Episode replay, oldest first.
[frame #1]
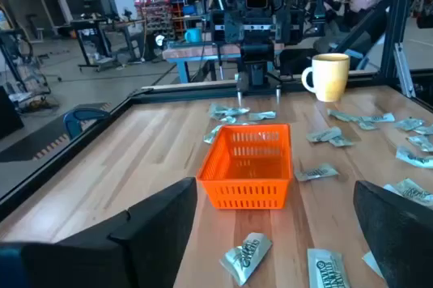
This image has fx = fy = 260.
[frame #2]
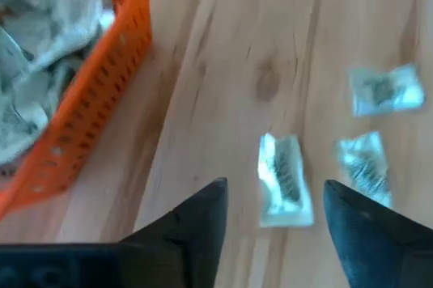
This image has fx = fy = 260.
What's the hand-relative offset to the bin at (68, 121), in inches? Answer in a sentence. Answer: In the end effector's own frame, reaching the bin at (68, 121) takes a move of 4.2 inches to the left, 0.9 inches up and 1.3 inches forward.
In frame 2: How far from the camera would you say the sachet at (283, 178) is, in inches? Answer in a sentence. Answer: The camera sees the sachet at (283, 178) at a depth of 6.9 inches.
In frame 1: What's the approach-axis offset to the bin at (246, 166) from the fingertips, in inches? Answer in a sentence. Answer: The axial distance from the jaws to the bin at (246, 166) is 11.8 inches.
